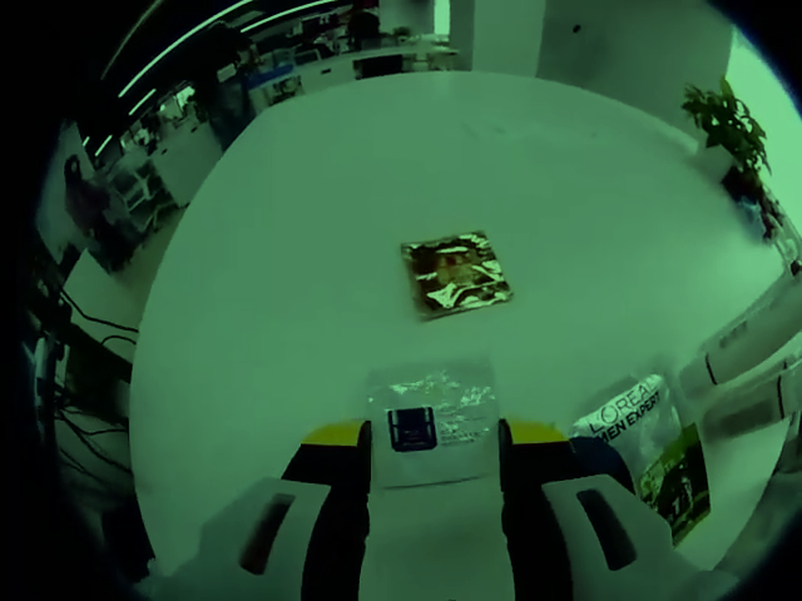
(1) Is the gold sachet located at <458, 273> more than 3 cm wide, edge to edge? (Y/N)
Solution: Y
